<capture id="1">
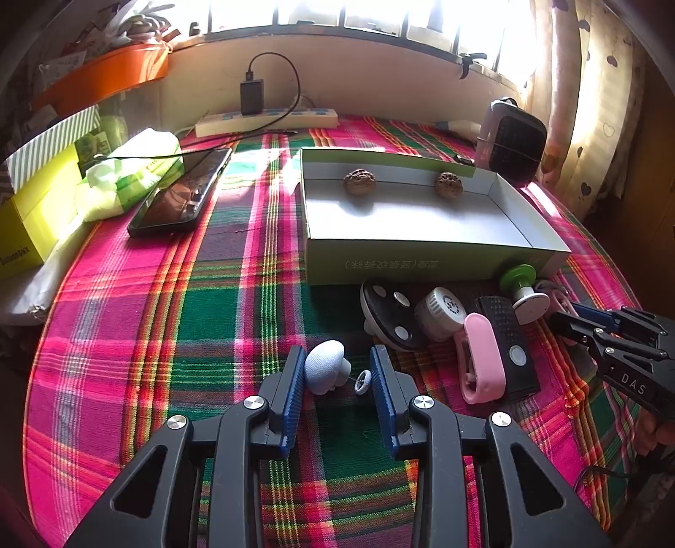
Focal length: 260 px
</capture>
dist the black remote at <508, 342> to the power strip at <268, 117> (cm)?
about 45.3 centimetres
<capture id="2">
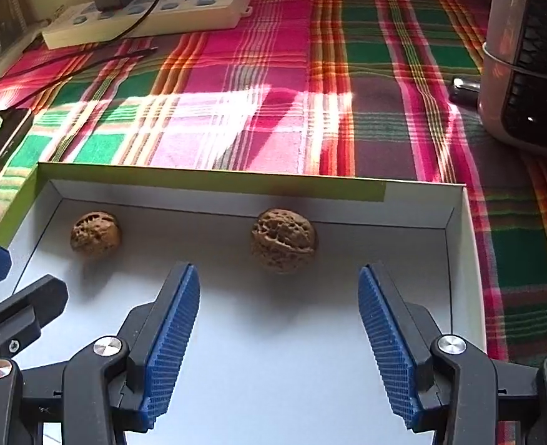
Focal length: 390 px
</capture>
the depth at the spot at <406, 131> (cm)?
about 23.2 centimetres
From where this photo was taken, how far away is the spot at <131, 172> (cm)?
about 19.4 centimetres
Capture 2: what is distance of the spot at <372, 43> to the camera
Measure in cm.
about 29.6 centimetres
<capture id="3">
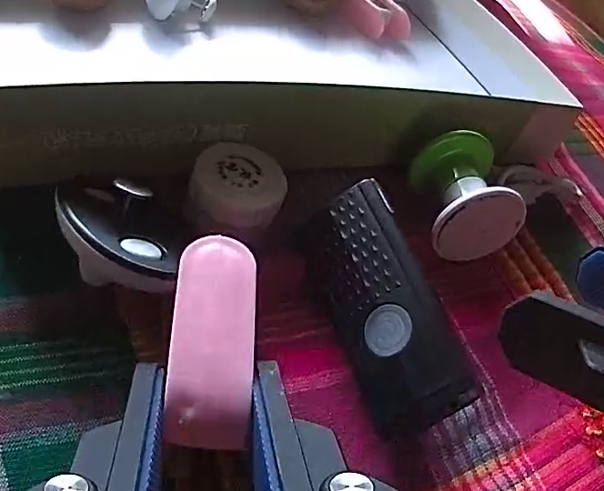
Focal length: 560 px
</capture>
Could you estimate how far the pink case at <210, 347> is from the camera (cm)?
about 11.1 centimetres
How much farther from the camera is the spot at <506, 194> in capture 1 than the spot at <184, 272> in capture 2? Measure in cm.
13.8 centimetres
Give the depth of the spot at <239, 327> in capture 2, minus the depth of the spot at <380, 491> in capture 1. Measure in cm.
8.3 centimetres
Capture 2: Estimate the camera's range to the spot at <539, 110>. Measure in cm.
about 17.4 centimetres
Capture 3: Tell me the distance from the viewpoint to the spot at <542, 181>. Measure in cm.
about 21.9 centimetres
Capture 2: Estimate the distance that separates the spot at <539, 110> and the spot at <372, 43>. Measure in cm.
about 16.8 centimetres
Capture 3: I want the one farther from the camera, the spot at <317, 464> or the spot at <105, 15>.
the spot at <105, 15>
